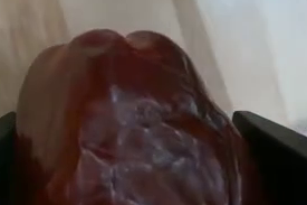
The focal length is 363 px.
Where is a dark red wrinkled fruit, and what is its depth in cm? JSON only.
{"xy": [126, 163], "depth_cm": 7.2}
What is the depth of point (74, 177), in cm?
7.0
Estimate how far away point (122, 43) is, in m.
0.086
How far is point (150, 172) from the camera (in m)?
0.073
